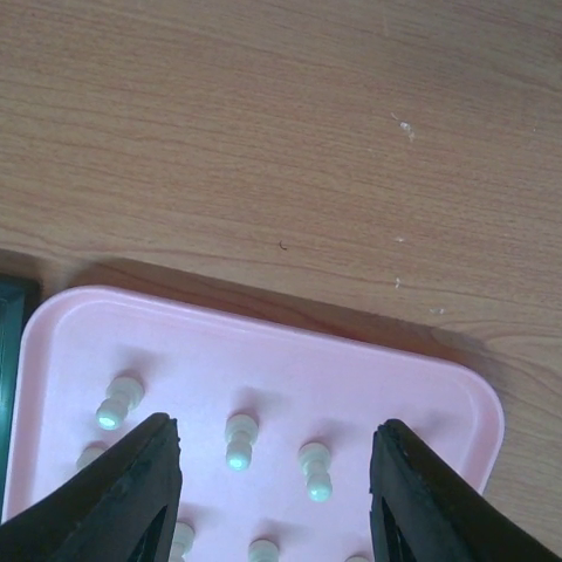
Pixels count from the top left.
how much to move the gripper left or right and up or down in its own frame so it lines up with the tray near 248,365 The gripper should go 1.5 centimetres left and 5.6 centimetres down.
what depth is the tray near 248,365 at Maybe 21.2 centimetres.
